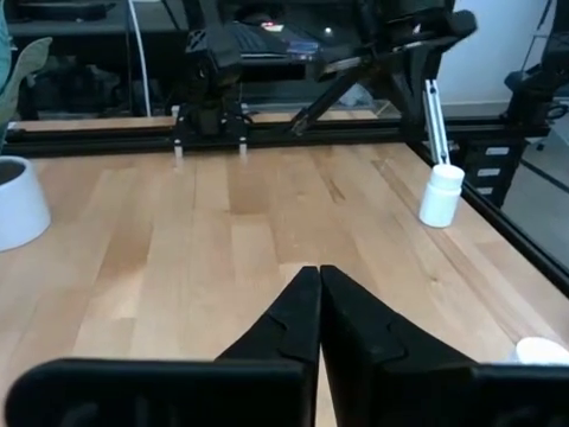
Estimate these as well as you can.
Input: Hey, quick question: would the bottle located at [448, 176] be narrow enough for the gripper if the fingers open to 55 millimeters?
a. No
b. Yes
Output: b.
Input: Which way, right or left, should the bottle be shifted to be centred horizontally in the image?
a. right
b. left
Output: b.
